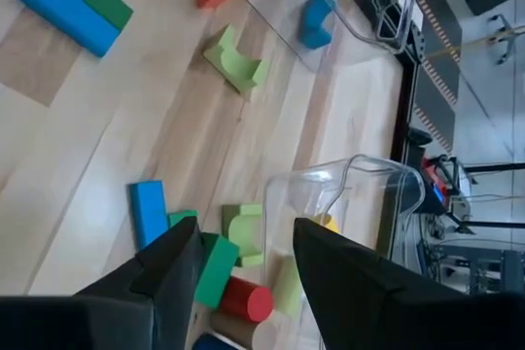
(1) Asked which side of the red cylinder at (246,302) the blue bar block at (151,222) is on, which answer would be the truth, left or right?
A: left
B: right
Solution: A: left
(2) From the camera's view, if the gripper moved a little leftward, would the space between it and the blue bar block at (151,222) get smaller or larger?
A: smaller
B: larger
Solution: A: smaller
